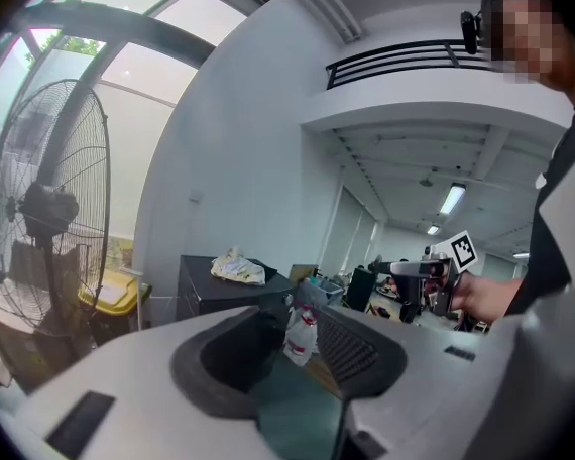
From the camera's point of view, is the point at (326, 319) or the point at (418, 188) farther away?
The point at (418, 188)

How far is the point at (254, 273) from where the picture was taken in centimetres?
88 cm

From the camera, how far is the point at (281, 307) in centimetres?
82 cm

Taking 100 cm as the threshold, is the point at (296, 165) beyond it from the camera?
Yes

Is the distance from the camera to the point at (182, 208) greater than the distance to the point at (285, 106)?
No

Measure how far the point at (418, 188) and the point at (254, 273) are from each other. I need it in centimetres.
345 cm

